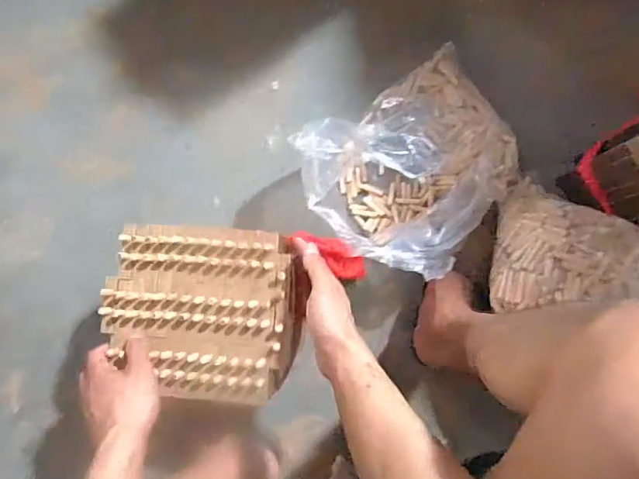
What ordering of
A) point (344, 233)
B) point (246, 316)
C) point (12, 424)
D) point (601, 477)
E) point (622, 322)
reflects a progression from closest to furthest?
1. point (601, 477)
2. point (622, 322)
3. point (246, 316)
4. point (344, 233)
5. point (12, 424)

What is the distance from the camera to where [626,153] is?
586mm

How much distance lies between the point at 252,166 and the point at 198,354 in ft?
1.126

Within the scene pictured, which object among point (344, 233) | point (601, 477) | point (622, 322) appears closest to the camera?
point (601, 477)

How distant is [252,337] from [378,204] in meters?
0.313

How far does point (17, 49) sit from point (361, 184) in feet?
2.065

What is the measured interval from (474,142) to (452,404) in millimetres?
389

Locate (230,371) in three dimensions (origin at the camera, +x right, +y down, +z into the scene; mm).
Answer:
(-100, 149, 542)

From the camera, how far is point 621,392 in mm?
260

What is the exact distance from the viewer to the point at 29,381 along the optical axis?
30.43 inches

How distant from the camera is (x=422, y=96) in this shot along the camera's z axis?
2.511 feet

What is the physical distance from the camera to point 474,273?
0.676m

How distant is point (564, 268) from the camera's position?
1.832 feet

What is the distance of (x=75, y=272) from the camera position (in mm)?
791

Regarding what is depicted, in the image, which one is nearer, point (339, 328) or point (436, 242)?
point (339, 328)

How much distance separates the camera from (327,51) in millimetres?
767

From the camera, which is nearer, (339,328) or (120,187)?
(339,328)

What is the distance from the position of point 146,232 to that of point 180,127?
0.294 meters

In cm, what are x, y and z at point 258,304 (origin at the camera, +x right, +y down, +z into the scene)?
(-6.9, 7.5, 54.8)

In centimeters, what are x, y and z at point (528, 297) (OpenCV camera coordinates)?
(25.1, 6.9, 57.8)

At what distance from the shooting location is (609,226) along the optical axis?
57.9cm

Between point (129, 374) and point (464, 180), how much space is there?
49.5 cm

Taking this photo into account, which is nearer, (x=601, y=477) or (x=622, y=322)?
(x=601, y=477)
